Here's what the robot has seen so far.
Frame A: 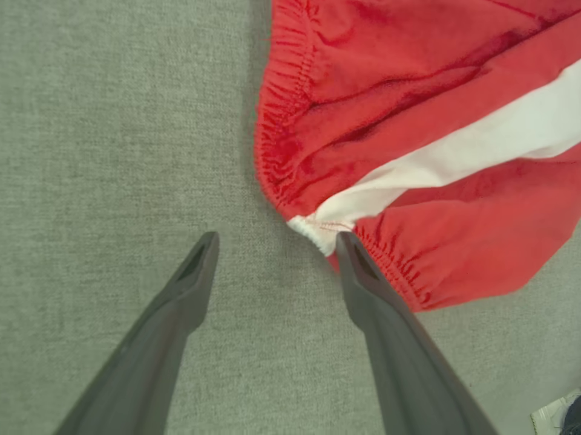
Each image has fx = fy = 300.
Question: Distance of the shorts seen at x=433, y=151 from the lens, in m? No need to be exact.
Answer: From where the picture was taken, the shorts seen at x=433, y=151 are about 0.11 metres away.

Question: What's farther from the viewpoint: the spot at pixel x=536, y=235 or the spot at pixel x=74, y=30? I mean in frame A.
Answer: Comparing the spot at pixel x=74, y=30 and the spot at pixel x=536, y=235, the more distant object is the spot at pixel x=536, y=235.

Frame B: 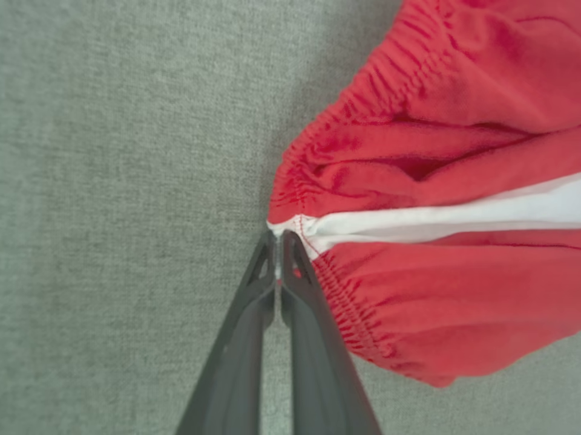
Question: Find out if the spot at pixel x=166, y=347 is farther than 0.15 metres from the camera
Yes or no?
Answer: No

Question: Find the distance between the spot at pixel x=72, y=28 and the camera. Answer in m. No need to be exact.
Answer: The spot at pixel x=72, y=28 appears at a camera distance of 0.08 metres.

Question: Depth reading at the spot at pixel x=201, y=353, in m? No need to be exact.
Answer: The image puts the spot at pixel x=201, y=353 at a depth of 0.09 metres.

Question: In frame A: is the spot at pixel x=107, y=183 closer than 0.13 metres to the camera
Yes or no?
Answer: Yes

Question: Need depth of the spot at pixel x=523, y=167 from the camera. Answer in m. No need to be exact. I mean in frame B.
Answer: The z-distance from the camera to the spot at pixel x=523, y=167 is 0.13 metres.

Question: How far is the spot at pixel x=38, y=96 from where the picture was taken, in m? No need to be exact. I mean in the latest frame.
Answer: The depth at the spot at pixel x=38, y=96 is 0.07 metres.

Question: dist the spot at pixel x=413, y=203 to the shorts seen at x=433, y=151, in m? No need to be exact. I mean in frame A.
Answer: The spot at pixel x=413, y=203 and the shorts seen at x=433, y=151 sit about 0.02 metres from each other.

